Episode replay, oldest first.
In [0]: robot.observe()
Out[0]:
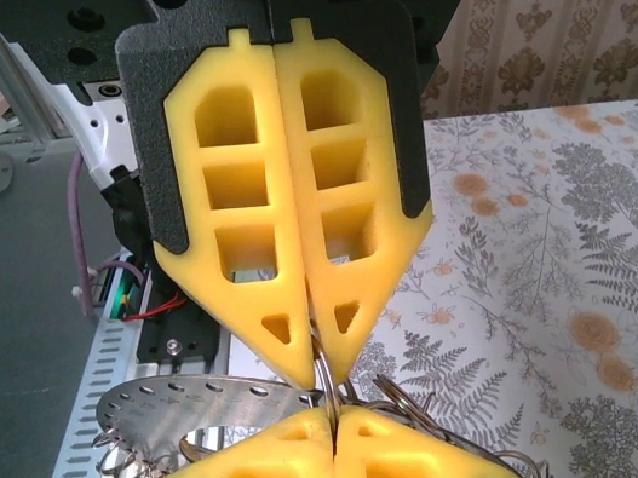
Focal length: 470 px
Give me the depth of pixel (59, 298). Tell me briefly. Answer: Looks like 0.483 m.
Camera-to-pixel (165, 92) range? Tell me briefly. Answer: Depth: 0.081 m.
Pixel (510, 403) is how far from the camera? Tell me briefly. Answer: It's roughly 0.366 m from the lens.
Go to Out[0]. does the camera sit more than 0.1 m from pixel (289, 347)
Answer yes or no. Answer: No.
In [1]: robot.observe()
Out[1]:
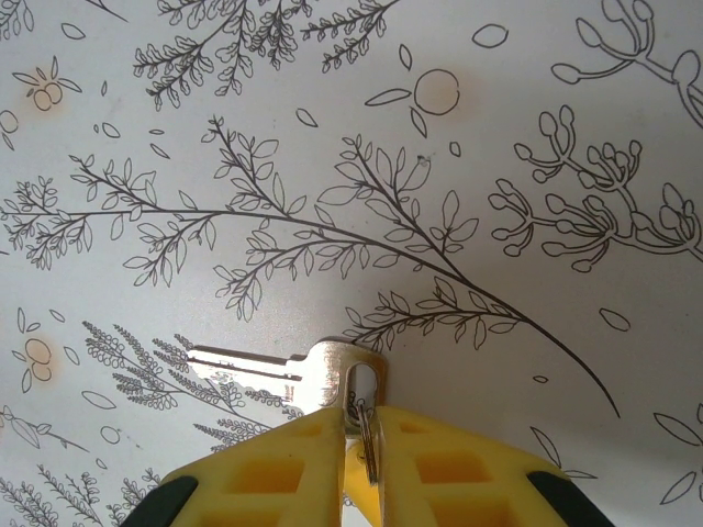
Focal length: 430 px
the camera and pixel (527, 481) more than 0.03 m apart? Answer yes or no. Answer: Yes.
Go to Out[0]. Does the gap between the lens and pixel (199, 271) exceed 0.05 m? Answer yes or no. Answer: Yes.
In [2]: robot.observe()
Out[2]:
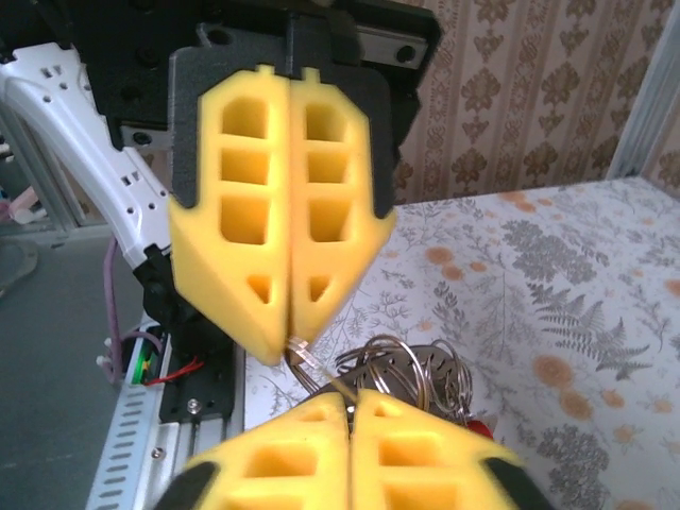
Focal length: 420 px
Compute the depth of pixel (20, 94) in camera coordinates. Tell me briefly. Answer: I'd estimate 0.333 m.
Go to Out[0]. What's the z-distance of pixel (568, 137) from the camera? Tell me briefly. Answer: Maybe 0.600 m.
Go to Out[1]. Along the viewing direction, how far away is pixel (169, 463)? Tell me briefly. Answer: The depth is 0.123 m.
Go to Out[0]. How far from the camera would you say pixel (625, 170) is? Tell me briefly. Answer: I'd estimate 0.547 m.
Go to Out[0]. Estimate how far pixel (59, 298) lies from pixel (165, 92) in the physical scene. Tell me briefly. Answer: That's roughly 0.476 m.
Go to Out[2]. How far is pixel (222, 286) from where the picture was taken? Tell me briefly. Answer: Pixel (222, 286) sits about 0.084 m away.
